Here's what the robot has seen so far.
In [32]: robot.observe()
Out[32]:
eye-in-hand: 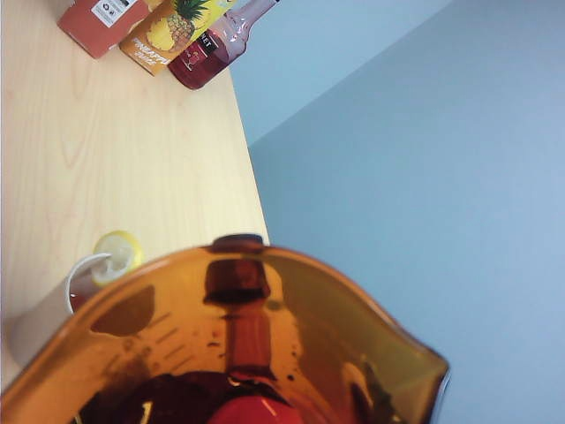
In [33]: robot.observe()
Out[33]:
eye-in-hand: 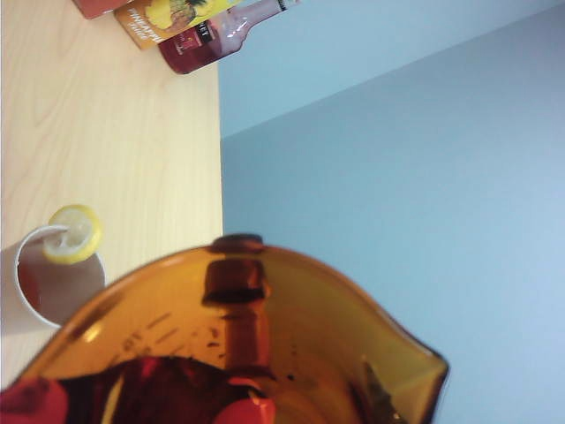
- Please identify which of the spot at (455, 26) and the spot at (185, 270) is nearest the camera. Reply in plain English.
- Out of the spot at (455, 26) and the spot at (185, 270), closest to the camera is the spot at (185, 270).
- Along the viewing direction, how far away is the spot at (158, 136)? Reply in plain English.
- The spot at (158, 136) lies at roughly 0.65 m from the camera.
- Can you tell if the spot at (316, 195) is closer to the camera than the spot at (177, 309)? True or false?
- false
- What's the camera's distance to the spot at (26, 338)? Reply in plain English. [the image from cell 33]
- The distance between the camera and the spot at (26, 338) comes out to 0.34 m.
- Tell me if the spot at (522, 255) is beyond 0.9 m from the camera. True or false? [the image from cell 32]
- true
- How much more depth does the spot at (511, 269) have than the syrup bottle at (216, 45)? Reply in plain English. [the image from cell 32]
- Depth-wise, the spot at (511, 269) exceeds the syrup bottle at (216, 45) by 0.79 m.
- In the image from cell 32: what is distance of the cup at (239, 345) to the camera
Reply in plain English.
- The cup at (239, 345) sits 0.09 m from the camera.
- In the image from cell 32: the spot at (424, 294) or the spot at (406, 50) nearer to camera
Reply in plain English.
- Between the spot at (406, 50) and the spot at (424, 294), the nearer to the camera turns out to be the spot at (424, 294).
